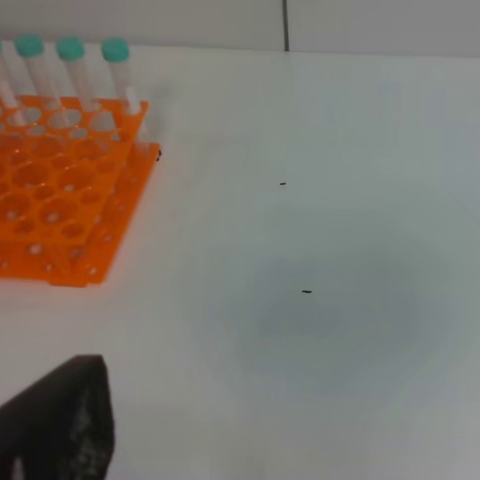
Query: Want the test tube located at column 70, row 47 closer to the image centre? Push it from which side, right or left?
Result: left
Query: Would cropping away the right half of the photo leave the test tube in it?
Result: yes
Query: Of the two sideways gaps around the teal cap located at column 114, row 47, is the gap to the left border the smaller one?
Result: yes
